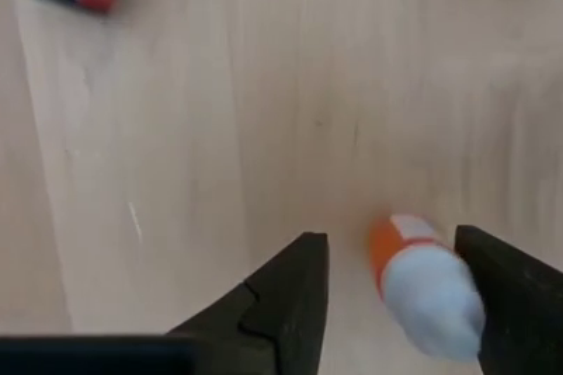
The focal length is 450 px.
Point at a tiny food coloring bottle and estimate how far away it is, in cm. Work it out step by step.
Pixel: (420, 283)
Opposite edges: (392, 313), (464, 262)
Apparent span = sqrt((464 - 392)**2 + (313 - 262)**2) = 88 px
True span ~ 1.6 cm
Depth = focal length * true span / apparent span = 450 * 1.6 / 88 = 8.2 cm
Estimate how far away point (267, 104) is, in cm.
10.2
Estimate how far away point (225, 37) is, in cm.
9.9
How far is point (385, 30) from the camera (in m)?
0.10
